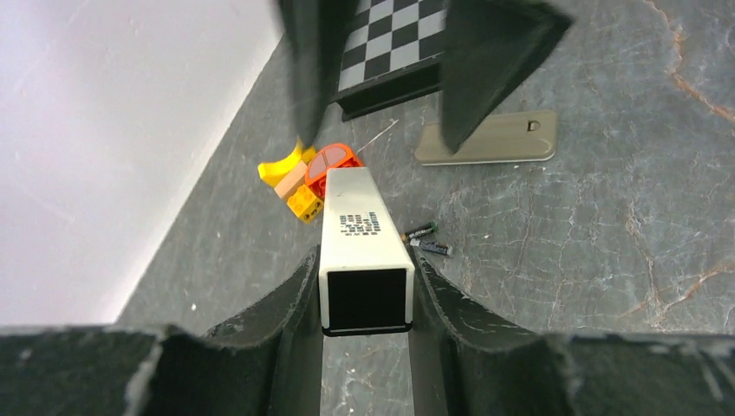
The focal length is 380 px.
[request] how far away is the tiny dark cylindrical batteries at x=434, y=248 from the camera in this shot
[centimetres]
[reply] Close to 33.8 cm.
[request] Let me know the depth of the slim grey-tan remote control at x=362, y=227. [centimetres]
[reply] Somewhere near 14.1 cm.
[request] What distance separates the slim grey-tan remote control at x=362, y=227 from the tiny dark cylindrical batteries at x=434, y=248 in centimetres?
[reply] Roughly 20.8 cm in a straight line.
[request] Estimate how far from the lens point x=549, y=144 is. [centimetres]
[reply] Roughly 31.7 cm from the viewpoint.
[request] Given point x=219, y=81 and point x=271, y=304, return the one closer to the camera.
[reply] That would be point x=271, y=304.
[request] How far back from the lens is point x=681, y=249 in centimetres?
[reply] Roughly 25.4 cm.
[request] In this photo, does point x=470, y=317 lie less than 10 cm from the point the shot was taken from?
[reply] Yep
